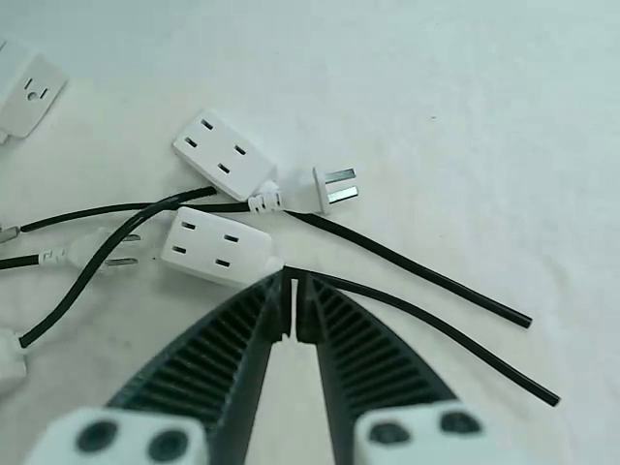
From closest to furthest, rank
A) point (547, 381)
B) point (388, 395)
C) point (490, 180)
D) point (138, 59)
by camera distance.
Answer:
1. point (388, 395)
2. point (547, 381)
3. point (490, 180)
4. point (138, 59)

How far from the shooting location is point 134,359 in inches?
8.34

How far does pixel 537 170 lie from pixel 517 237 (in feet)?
0.121

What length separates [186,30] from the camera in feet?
0.882

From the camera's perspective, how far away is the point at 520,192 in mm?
218

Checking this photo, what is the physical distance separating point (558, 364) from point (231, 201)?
0.572 ft

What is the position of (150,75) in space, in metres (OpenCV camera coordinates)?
(-0.100, -0.094, 0.261)

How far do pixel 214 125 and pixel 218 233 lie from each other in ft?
0.187

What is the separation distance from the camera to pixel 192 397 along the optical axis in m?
0.085

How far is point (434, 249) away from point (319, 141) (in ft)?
0.275

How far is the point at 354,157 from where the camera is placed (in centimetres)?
23.2

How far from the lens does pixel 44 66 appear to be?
25.0 centimetres

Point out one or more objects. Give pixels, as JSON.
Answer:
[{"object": "black cord", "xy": [440, 325]}]

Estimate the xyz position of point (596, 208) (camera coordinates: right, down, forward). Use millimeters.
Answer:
(134, -12, 212)

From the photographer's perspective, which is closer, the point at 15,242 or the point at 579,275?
the point at 579,275

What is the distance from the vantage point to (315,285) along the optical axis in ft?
0.432

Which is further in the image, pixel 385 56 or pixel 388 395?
pixel 385 56

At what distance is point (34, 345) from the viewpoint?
0.714 feet
